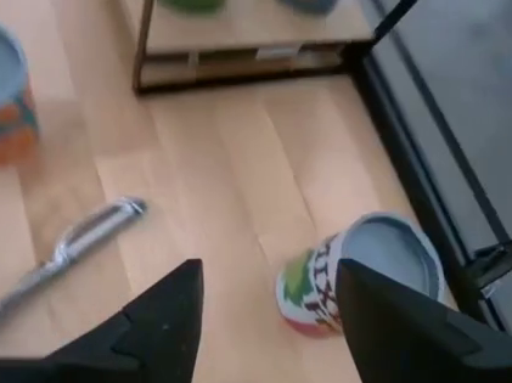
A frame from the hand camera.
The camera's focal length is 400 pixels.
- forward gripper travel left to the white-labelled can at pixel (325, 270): 0.096 m.
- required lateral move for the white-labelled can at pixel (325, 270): Right.
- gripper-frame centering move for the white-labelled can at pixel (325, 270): 0.041 m right, then 0.045 m down.
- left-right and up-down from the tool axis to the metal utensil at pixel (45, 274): 0.113 m left, then 0.050 m down.
